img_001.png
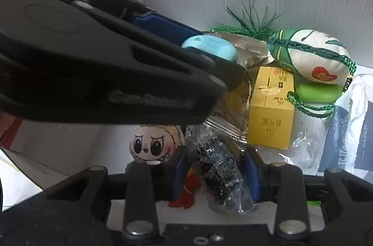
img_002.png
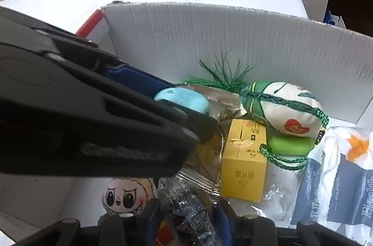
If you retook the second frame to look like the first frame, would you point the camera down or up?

down

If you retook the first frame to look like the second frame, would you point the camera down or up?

up

